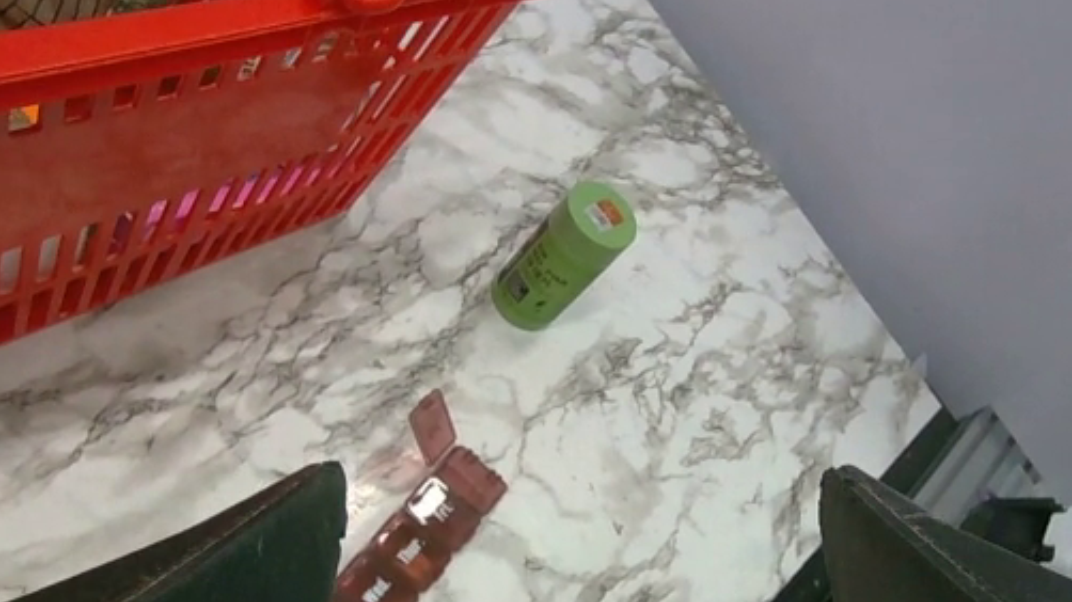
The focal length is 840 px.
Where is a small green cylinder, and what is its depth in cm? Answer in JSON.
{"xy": [584, 233], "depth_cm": 49.3}
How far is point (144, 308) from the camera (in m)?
0.44
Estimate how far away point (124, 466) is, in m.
0.40
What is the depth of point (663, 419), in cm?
60.9
